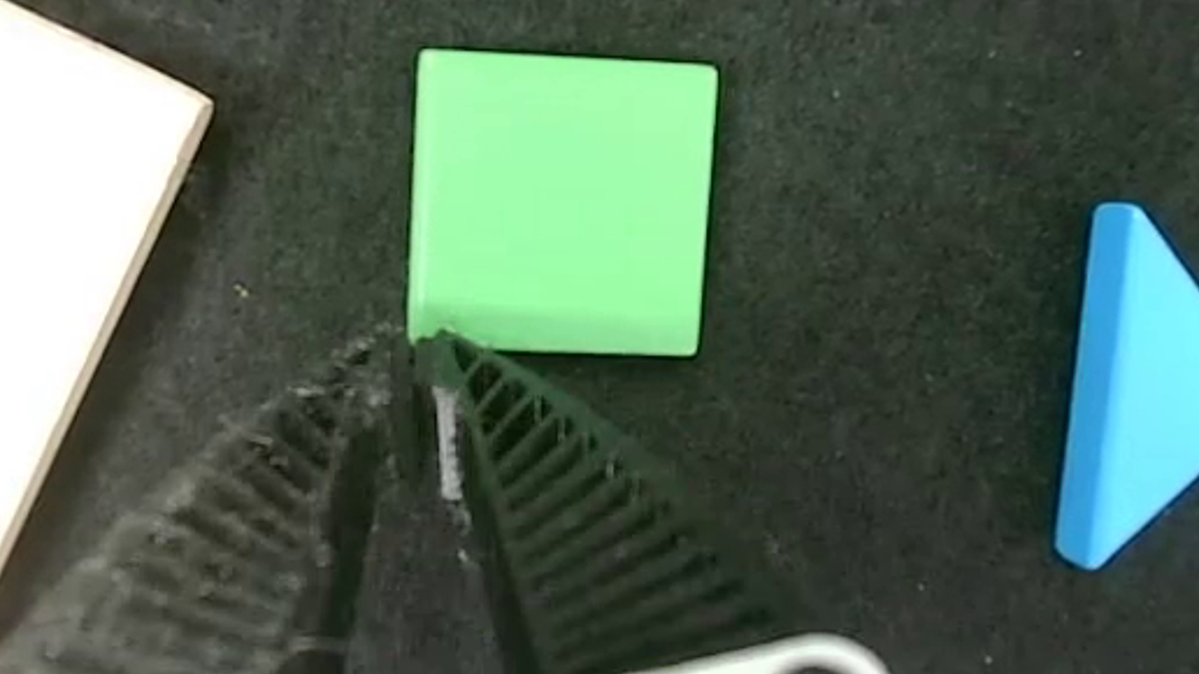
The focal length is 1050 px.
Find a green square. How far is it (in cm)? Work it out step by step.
Location: (568, 201)
Opposite edges: (411, 196), (710, 213)
Span in the image = √((710 − 411)² + (213 − 196)²) = 299 px
Physical span ≈ 3.7 cm
Distance = focal length × physical span / span in the image = 1050 × 3.7 / 299 = 13.0 cm
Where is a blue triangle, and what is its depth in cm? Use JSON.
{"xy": [1139, 391], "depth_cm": 13.6}
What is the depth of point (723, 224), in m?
0.138
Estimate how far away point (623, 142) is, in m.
0.128
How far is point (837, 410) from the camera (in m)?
0.142
